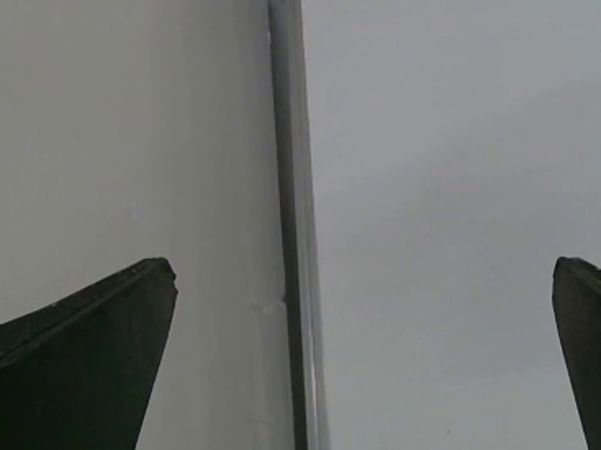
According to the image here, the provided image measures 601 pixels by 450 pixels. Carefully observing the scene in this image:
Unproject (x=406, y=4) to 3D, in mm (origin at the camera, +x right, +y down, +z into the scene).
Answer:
(75, -156, 440)

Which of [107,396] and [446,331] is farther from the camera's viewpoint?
[446,331]

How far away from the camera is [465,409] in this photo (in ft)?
1.108

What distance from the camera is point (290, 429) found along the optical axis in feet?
1.607

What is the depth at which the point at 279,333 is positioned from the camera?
514 millimetres

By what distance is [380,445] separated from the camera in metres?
0.372

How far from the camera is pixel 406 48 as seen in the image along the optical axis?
0.430 metres

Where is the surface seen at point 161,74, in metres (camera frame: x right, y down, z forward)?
(-0.106, -0.117, 0.509)

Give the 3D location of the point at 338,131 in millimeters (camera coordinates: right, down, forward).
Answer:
(28, -67, 459)

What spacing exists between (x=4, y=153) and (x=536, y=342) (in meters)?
0.318

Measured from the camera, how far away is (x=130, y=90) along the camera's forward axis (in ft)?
1.574

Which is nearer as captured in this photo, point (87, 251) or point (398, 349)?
point (398, 349)

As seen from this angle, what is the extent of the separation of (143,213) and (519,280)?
0.257 meters

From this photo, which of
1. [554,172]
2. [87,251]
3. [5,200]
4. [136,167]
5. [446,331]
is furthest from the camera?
[136,167]

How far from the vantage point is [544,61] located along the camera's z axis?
1.151ft

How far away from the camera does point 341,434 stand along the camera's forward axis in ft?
1.293

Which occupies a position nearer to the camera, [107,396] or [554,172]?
[107,396]

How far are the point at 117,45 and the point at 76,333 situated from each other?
16.24 inches

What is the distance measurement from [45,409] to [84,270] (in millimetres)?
318

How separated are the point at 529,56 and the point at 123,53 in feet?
0.966

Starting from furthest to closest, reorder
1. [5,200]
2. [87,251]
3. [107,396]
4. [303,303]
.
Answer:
[303,303]
[87,251]
[5,200]
[107,396]

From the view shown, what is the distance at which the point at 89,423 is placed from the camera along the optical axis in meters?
0.117

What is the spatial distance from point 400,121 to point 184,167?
0.567 ft
